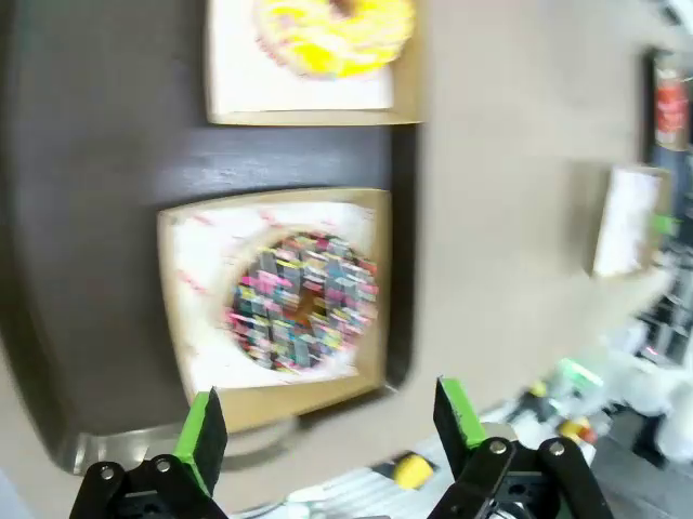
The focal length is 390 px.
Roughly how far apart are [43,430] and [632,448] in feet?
12.926

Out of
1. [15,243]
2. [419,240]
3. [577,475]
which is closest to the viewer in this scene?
[577,475]

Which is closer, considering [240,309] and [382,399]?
[240,309]

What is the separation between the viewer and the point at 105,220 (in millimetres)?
203

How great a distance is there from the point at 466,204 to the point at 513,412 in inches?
23.31

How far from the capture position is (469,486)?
0.081 m

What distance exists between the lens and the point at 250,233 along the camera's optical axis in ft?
0.790

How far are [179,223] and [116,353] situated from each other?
0.097 meters

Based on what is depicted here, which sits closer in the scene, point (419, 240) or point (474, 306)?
point (419, 240)

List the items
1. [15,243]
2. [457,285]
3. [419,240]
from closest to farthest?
1. [15,243]
2. [419,240]
3. [457,285]

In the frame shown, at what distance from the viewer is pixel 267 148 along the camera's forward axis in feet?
0.780

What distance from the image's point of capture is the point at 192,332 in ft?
0.779

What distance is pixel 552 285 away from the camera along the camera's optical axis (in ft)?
1.414

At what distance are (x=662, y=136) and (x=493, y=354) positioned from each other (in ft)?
1.548

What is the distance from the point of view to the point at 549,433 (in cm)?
86.2

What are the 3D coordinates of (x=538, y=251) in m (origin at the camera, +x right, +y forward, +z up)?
(0.222, 0.399, 0.018)

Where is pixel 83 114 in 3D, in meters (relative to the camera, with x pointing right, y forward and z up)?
(-0.148, 0.181, 0.089)

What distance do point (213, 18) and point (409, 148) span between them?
15.5cm

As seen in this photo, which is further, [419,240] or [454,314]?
[454,314]

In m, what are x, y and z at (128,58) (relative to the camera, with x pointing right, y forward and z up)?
(-0.124, 0.184, 0.123)

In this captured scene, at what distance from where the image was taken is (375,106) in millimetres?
253

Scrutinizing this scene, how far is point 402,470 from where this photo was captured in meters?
0.563

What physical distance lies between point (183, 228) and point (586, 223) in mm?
471
